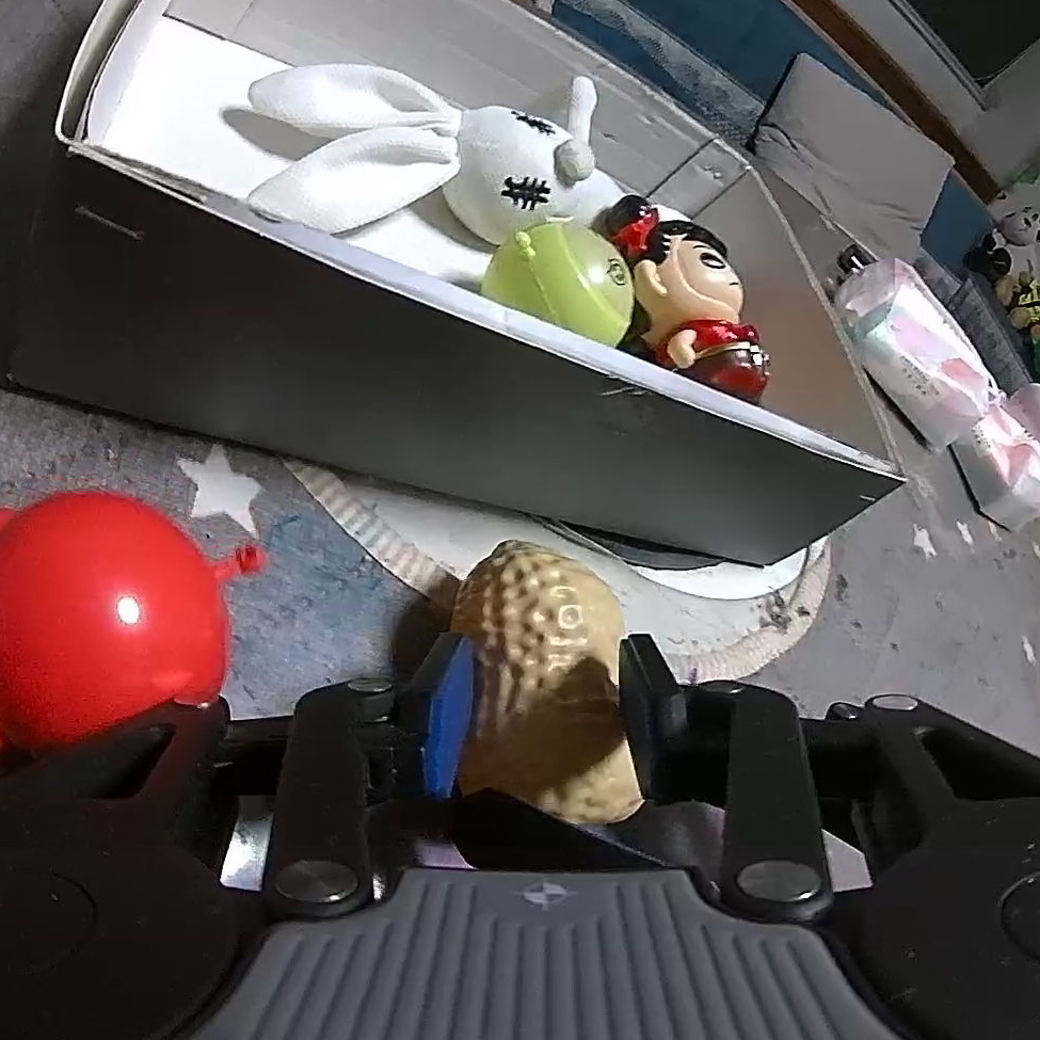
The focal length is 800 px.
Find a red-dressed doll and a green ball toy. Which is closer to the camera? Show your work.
Red-dressed doll: at (699, 303), depth ≈ 29.0 cm
Green ball toy: at (559, 276), depth ≈ 23.0 cm
Depths: 23.0 < 29.0
Closer to the camera: green ball toy
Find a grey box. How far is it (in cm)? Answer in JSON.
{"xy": [372, 374], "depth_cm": 16.9}
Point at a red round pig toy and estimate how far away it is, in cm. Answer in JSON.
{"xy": [86, 640], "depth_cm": 10.0}
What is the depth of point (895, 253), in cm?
198.8
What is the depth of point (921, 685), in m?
0.341
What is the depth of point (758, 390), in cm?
28.7
